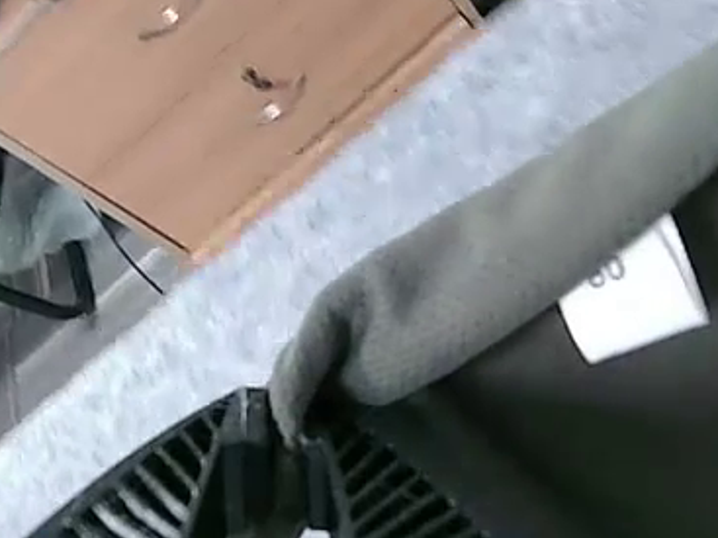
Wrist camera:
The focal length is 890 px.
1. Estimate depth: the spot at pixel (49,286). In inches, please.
That's 67.5 in.
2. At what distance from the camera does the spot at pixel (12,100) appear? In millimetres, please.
Looks like 992 mm.
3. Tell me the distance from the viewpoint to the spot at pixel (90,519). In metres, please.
It's roughly 0.099 m from the lens.
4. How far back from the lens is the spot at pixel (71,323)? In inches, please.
The camera is 65.2 in from the spot at pixel (71,323).
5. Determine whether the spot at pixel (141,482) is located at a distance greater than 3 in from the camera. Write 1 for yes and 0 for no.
1
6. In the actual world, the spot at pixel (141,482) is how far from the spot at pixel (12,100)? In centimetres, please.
The distance is about 98.3 cm.
